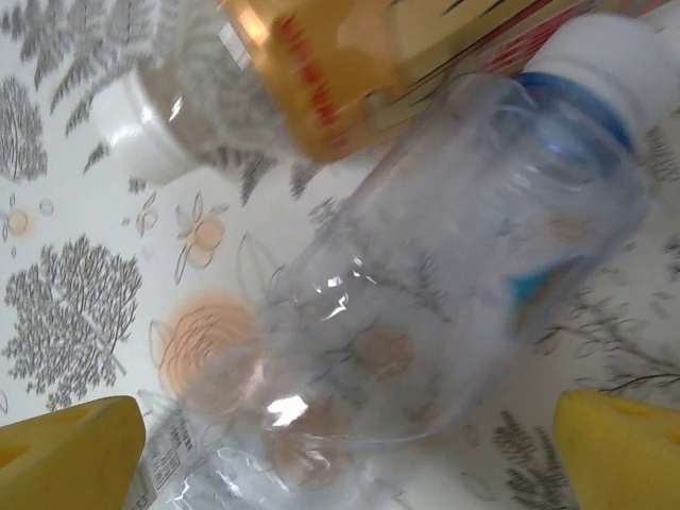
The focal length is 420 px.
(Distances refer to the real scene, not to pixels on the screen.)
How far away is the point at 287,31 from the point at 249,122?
0.03m

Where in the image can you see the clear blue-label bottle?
[446, 276]

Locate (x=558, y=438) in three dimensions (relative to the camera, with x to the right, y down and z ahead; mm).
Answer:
(49, 42, 93)

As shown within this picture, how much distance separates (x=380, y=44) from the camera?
0.09 m

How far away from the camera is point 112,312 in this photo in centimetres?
15.0

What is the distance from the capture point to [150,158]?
108 mm

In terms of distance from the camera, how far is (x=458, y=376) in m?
0.13

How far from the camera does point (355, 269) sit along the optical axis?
13.5 centimetres

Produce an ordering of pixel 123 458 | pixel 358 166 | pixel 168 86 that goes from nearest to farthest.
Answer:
pixel 123 458, pixel 168 86, pixel 358 166

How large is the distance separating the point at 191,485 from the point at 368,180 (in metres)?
0.12

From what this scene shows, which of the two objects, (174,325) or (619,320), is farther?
(174,325)

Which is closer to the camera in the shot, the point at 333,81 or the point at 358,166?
the point at 333,81

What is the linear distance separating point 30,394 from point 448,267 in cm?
15.7

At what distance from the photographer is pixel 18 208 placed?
0.530 feet

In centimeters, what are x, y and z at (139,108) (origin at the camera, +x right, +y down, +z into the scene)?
(-5.1, -3.6, 10.3)

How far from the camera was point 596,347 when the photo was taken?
12.2 cm

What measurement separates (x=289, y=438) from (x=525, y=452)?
0.238 ft

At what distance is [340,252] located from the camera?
137mm
